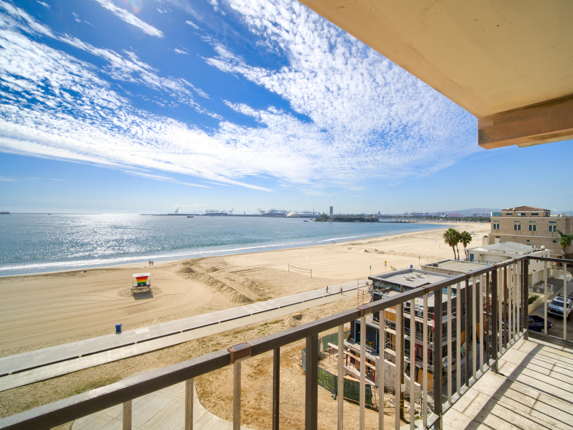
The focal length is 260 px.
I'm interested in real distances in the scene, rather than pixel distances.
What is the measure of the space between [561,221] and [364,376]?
97.9 ft

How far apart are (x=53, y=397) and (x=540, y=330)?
17.0 m

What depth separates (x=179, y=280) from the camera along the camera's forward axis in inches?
882

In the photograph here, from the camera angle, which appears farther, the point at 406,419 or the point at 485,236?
the point at 485,236

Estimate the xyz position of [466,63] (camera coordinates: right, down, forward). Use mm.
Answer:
(1497, -1259, 2225)

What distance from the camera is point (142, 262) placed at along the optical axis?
3148 cm

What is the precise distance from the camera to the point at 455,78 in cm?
243

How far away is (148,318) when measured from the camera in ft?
46.6

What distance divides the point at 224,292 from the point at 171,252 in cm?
2552

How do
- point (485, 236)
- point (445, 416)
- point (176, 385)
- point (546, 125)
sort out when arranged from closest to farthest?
1. point (445, 416)
2. point (546, 125)
3. point (176, 385)
4. point (485, 236)

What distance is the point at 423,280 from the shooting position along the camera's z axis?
9702mm

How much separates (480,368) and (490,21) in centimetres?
332

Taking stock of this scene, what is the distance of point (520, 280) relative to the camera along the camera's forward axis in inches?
147

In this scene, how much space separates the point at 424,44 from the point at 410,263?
3059 centimetres

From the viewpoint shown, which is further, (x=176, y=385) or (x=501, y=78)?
(x=176, y=385)

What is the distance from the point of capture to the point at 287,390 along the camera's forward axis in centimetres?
787

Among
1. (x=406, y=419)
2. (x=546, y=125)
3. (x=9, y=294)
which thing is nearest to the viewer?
(x=546, y=125)

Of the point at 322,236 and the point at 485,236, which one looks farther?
the point at 322,236

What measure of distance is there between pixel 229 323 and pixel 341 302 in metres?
6.50

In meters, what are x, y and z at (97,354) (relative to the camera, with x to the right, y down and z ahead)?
(-7.34, 5.43, 10.17)

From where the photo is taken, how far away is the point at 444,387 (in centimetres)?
828

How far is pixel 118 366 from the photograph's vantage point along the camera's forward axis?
9.36m

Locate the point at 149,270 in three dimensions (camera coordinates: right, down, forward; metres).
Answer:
(-13.77, 5.58, 26.35)
